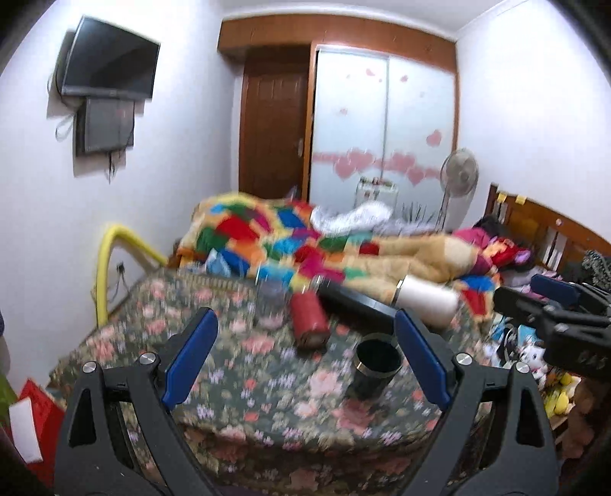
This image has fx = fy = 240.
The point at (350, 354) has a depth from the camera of 0.38 m.
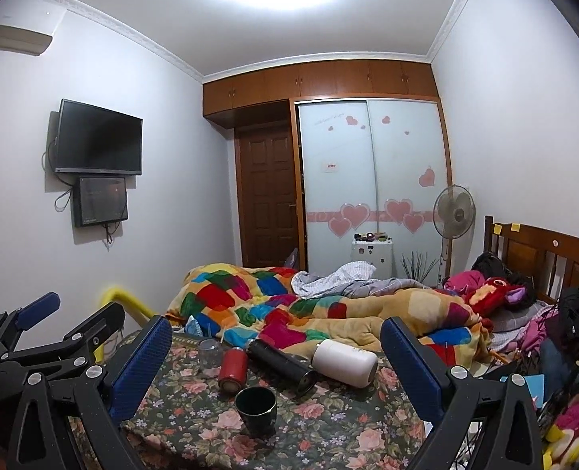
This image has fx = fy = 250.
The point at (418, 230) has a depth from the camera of 2.12 m.
